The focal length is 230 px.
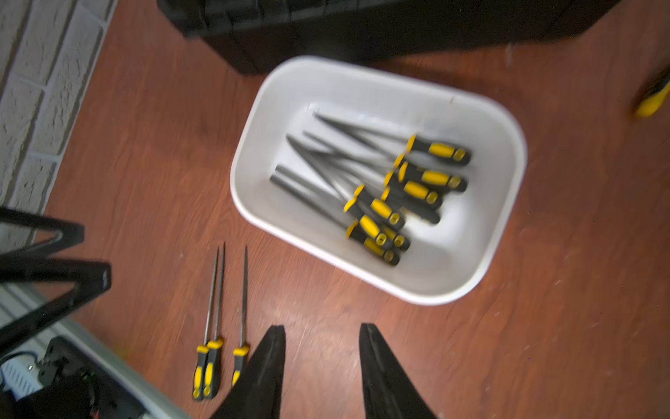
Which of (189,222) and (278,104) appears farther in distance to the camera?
(189,222)

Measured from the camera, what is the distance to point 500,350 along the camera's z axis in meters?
0.228

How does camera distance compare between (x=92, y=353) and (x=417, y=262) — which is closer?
(x=417, y=262)

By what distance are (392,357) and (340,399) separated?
239 mm

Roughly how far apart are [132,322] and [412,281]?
386 millimetres

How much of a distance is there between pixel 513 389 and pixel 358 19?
346 millimetres

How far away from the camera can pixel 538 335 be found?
223mm

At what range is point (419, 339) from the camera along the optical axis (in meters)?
0.245

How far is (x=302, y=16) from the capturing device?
0.591 feet

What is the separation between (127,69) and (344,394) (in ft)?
1.792

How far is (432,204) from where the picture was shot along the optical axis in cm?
23.5

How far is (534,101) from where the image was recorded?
239 mm

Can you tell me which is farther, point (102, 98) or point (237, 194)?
point (102, 98)

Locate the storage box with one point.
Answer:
[482,232]

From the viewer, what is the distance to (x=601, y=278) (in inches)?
8.48

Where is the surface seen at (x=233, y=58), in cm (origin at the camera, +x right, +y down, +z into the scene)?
(-10.6, -15.9, 27.0)

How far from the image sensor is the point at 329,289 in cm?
27.2

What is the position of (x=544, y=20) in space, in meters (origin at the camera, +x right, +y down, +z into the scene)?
(0.195, -0.155, 0.209)
